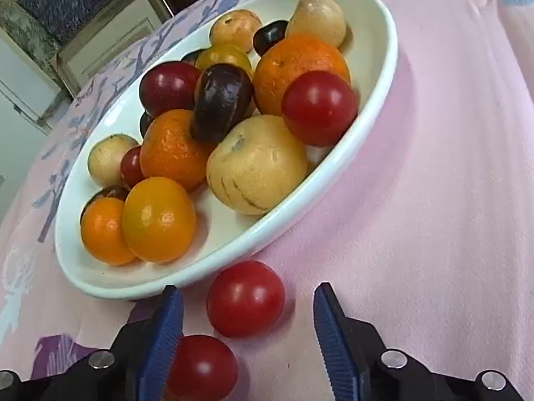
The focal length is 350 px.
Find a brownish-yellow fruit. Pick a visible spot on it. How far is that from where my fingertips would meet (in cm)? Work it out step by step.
Where the fingertips would meet: pixel (252, 301), depth ≈ 12.9 cm
Brownish-yellow fruit: pixel (258, 164), depth ≈ 13.0 cm
Ahead = object depth − fingertip depth = 13.0 − 12.9 = 0.1 cm
Right of the fingertips ≈ 0.2 cm
Down from the fingertips ≈ -5.2 cm
Distance = √(ahead² + right² + down²) = √(0.1² + 0.2² + (-5.2)²) = 5.2 cm
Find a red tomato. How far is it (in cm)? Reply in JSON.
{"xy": [318, 103], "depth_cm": 11.7}
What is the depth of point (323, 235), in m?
0.141
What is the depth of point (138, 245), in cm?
15.7
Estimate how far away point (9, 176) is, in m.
1.166
